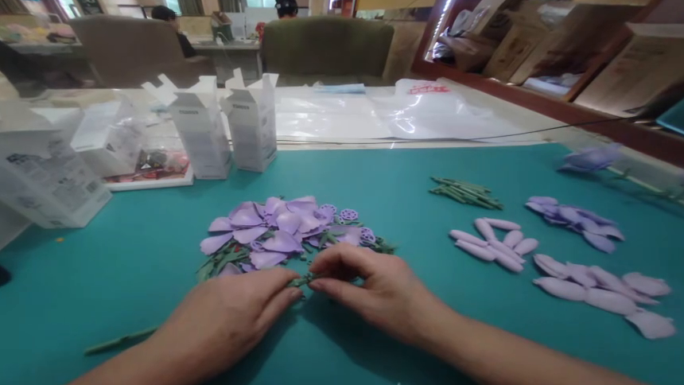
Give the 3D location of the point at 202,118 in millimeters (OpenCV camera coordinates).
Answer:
(-209, -147, 332)

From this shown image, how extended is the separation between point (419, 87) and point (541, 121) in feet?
1.435

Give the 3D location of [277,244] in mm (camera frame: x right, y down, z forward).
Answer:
(-87, 90, 326)

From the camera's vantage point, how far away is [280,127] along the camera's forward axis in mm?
667

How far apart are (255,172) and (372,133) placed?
0.377m

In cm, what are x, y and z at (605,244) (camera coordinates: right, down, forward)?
(36.2, 9.3, 43.5)

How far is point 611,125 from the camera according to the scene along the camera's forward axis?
2.221 feet

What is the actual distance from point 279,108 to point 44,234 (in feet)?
2.341

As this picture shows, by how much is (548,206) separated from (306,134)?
0.519m

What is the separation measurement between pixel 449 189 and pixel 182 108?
1.543 feet

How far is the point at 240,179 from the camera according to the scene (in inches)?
18.07

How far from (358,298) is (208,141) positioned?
35.0cm

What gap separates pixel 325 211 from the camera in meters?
0.395

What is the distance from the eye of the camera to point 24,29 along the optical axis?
2.403 meters

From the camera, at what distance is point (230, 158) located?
1.575 feet

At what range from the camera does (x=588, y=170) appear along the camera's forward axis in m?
0.598

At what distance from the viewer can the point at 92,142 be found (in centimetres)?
33.9

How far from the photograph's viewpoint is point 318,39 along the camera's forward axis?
1234 millimetres
